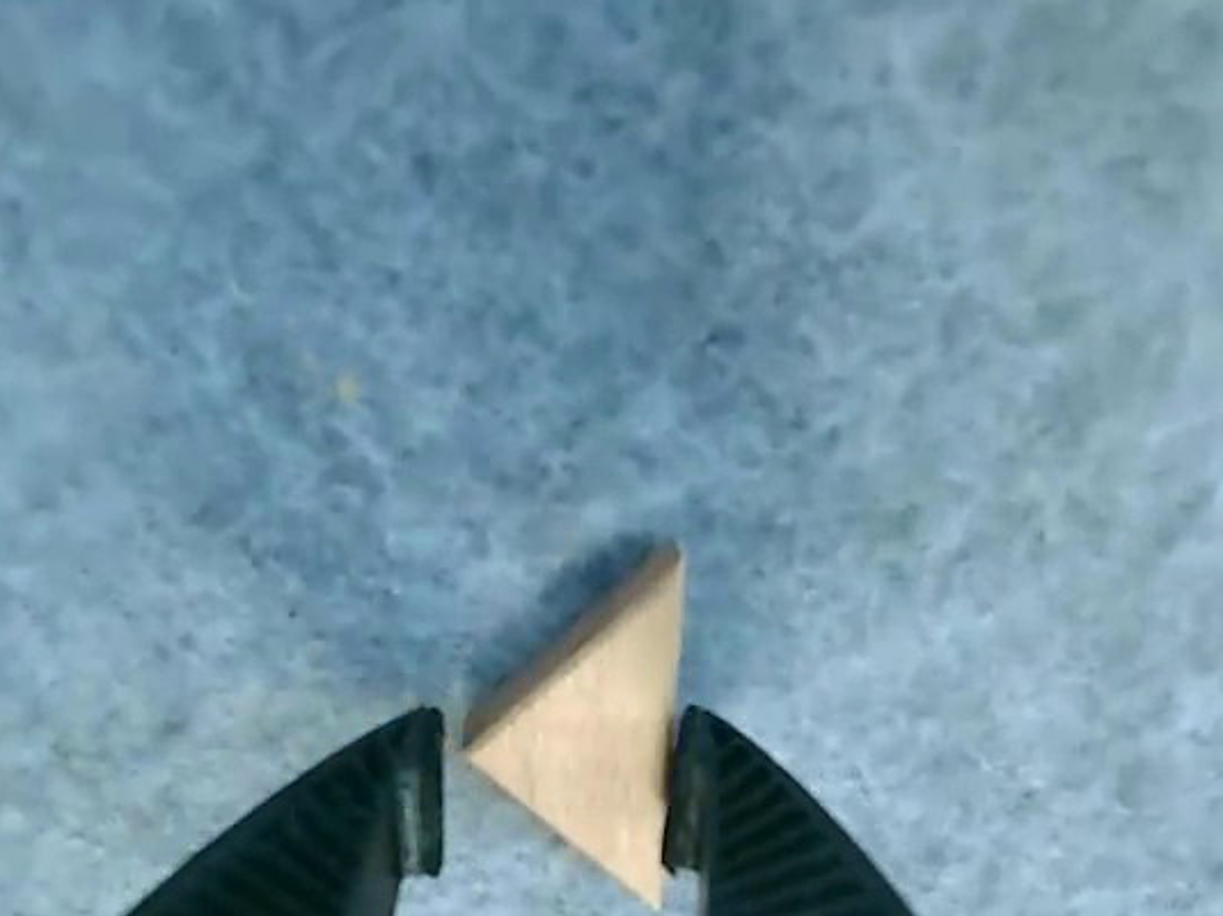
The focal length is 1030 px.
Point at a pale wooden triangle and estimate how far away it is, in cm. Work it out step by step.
Position in the image: (594, 711)
Edge pixels: (468, 712), (671, 726)
Apparent size = sqrt((671 - 468)^2 + (726 - 712)^2) = 203 px
Physical size: about 2.4 cm
Depth = focal length * physical size / apparent size = 1030 * 2.4 / 203 = 12.2 cm
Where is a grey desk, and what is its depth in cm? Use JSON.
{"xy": [101, 344], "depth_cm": 10.7}
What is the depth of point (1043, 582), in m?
0.12
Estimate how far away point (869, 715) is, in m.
0.13
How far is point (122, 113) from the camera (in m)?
0.10
